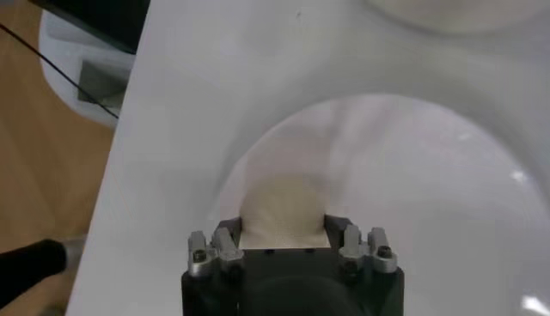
Q: I'd like the distance from the camera to the plate located at <447, 190>. Round it. Use a full sentence.
A: From the lens, the plate located at <447, 190> is about 27 centimetres away.
Q: Check: the point at <261, 274> nearer than 6 centimetres to camera? Reply YES or NO.
A: NO
Q: What's the z-distance of the point at <463, 286> from the camera? Round it. Use a full sentence.
A: From the viewpoint of this photo, the point at <463, 286> is 27 centimetres away.
Q: From the camera's viewpoint, is the point at <469, 63> closer in than the baozi located at <284, 210>? Reply YES or NO.
A: NO
Q: What depth does the camera see the point at <252, 206> at? Round it. Use a full sentence.
A: The distance between the camera and the point at <252, 206> comes out to 24 centimetres.
